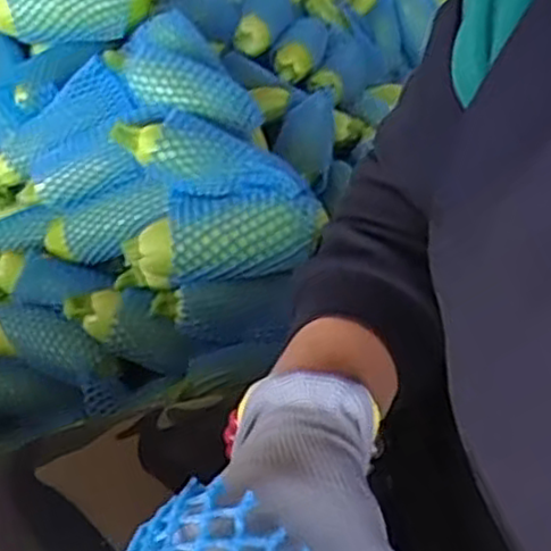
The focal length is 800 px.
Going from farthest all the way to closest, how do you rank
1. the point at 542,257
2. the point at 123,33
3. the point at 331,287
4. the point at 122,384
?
1. the point at 123,33
2. the point at 122,384
3. the point at 331,287
4. the point at 542,257

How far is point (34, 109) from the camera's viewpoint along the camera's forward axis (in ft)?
3.123

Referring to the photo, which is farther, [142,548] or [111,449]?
[111,449]

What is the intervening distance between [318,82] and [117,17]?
32.1cm

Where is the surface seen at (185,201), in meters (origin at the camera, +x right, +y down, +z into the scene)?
(-0.096, -0.075, 0.856)

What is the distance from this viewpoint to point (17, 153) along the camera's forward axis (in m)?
0.946

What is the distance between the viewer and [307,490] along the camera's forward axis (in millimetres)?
267

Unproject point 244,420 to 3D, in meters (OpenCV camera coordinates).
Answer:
(-0.013, 0.059, 0.325)

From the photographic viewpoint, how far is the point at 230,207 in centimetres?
82.7

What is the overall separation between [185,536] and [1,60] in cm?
90.5

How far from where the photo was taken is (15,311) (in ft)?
2.966

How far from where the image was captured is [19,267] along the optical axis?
3.023 feet

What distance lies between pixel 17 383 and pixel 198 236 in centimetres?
28.2

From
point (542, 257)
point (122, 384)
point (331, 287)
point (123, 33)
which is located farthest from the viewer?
point (123, 33)

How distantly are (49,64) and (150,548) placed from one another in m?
0.822

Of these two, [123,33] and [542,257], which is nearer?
[542,257]

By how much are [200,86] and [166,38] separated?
0.289 ft

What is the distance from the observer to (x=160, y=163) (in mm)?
848

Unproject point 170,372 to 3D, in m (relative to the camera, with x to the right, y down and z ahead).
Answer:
(-0.115, 0.106, 0.869)

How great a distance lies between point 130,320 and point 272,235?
175mm

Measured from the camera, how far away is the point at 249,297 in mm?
833

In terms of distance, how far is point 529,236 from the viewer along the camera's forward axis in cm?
25.5
